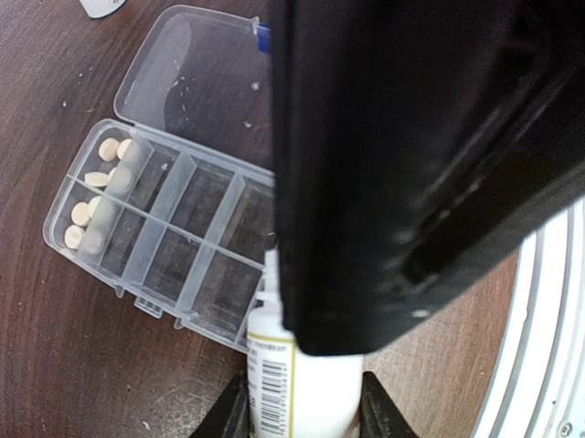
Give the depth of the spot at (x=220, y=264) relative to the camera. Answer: 12.5cm
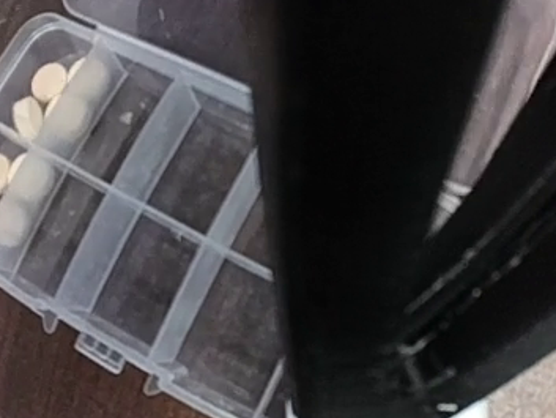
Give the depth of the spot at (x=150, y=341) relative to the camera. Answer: 12.5cm
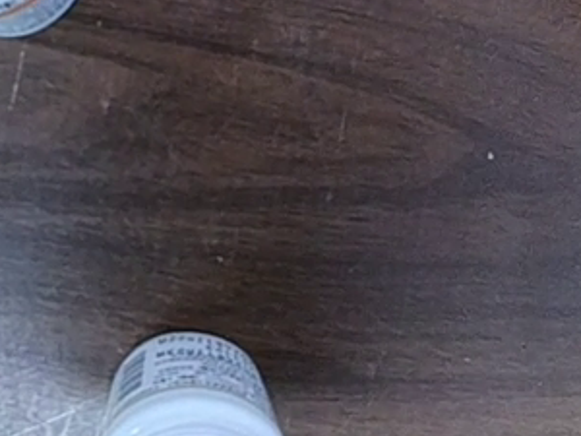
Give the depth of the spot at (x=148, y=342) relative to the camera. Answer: 13.8cm
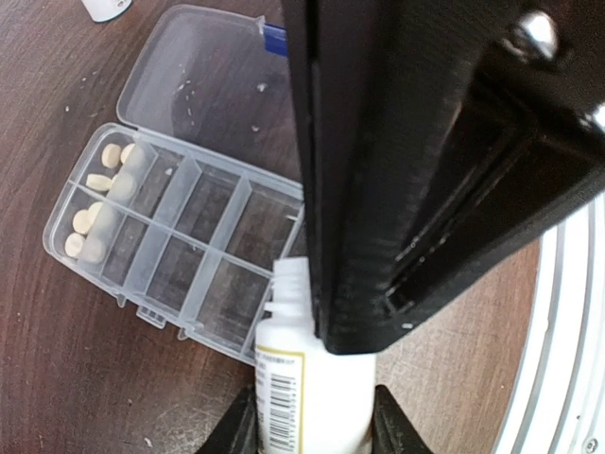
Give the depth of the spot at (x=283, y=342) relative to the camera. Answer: 7.1cm
